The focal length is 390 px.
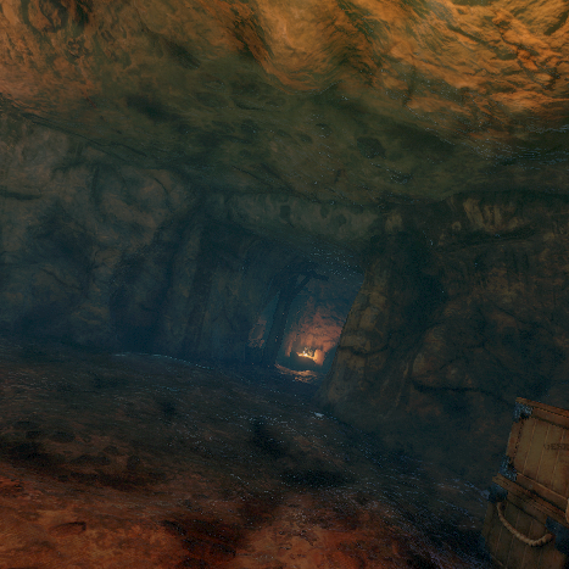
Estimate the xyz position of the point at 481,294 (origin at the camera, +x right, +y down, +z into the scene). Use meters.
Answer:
(4.35, 0.23, 8.24)

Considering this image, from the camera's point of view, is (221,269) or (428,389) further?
(221,269)

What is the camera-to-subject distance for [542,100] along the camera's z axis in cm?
363

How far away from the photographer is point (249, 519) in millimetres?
3484

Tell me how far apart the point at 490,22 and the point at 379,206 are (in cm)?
598

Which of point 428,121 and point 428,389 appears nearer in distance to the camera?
point 428,121

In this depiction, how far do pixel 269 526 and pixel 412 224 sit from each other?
7.29 m

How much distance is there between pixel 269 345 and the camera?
1570 cm

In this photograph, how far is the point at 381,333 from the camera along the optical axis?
899cm

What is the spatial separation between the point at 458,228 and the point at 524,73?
4.54m

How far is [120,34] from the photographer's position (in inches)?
224

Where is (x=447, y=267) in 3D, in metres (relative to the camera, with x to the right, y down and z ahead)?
(3.73, -0.37, 8.64)

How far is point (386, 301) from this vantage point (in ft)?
30.0

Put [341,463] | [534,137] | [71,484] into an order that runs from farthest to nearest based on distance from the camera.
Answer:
[341,463] > [534,137] > [71,484]

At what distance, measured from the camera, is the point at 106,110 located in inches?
291

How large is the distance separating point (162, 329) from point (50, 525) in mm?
9930

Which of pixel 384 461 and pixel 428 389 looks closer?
pixel 384 461

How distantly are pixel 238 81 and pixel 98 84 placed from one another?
2408mm

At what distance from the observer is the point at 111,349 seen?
10.8 metres

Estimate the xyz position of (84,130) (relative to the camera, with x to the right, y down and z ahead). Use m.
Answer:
(-4.02, -3.08, 8.60)

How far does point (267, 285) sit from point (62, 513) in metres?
12.7

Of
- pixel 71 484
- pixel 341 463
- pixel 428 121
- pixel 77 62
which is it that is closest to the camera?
pixel 71 484

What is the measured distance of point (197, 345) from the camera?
12.4 m
